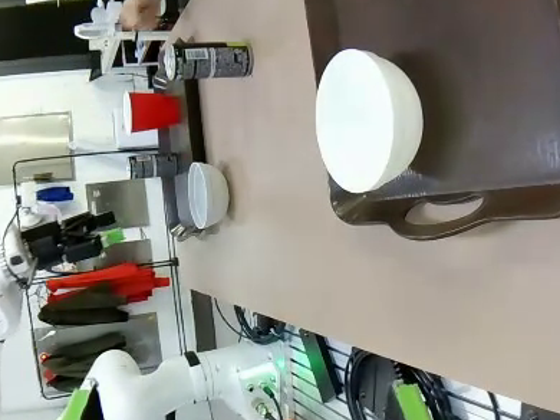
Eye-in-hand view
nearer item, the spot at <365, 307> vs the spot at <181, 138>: the spot at <365, 307>
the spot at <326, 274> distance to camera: 23.2 in
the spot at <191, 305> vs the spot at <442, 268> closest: the spot at <442, 268>
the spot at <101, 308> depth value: 157.9 in
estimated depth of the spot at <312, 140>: 23.2 in
